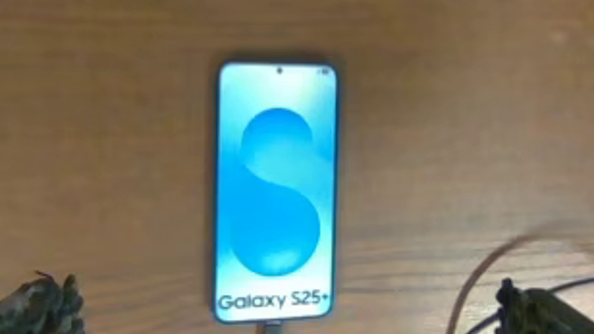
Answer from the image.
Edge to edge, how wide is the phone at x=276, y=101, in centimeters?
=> 7.3 cm
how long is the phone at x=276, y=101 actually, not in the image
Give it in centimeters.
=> 15.7 cm
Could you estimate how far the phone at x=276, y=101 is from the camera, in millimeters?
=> 383 mm
